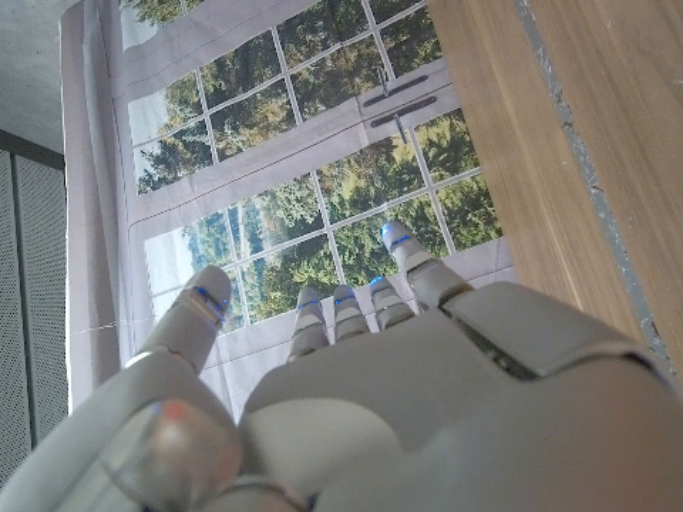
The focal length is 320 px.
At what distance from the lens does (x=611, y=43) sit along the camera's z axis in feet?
0.73

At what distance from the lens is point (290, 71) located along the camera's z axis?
680 mm

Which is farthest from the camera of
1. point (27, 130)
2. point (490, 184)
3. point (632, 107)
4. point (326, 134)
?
point (27, 130)

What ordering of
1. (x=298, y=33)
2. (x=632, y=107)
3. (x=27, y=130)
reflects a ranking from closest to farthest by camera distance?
(x=632, y=107), (x=298, y=33), (x=27, y=130)

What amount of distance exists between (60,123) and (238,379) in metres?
1.40

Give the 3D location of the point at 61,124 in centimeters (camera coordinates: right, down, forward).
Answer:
(-115.5, -49.8, 132.2)

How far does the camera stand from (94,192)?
2.369ft

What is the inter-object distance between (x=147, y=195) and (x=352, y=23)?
1.815ft

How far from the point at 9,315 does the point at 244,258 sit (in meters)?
1.07

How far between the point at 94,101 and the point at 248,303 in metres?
0.63

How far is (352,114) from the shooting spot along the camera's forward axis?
62.8cm

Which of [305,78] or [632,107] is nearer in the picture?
[632,107]

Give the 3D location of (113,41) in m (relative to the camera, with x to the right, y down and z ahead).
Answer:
(-0.591, -0.508, 0.833)

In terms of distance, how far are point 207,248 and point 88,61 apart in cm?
60.2

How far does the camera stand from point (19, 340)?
1080mm

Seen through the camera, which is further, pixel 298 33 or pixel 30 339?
pixel 30 339

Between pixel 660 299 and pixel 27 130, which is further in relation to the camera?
pixel 27 130

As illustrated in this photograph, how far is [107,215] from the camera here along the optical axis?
715mm

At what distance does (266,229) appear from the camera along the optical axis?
0.63 metres

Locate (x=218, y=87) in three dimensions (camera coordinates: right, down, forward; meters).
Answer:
(-0.276, -0.346, 0.720)

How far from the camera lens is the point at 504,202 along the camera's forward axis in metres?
0.49

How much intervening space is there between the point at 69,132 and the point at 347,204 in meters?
0.71

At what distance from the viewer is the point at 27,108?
3.998ft
